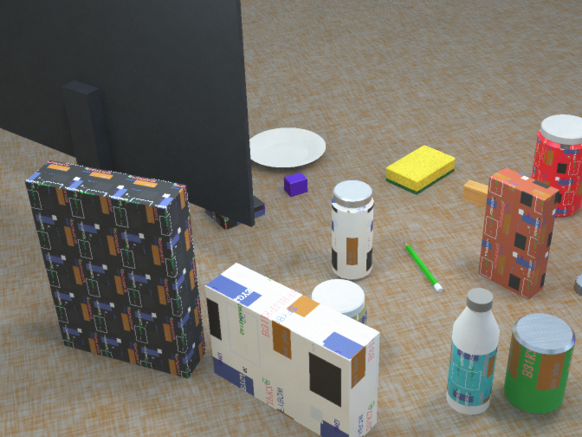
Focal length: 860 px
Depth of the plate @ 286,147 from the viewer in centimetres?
166.8cm
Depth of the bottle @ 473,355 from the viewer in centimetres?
103.5cm
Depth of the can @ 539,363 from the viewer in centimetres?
103.8cm
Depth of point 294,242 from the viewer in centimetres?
141.3cm
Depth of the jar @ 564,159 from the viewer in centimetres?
138.1cm
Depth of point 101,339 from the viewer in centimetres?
118.0cm
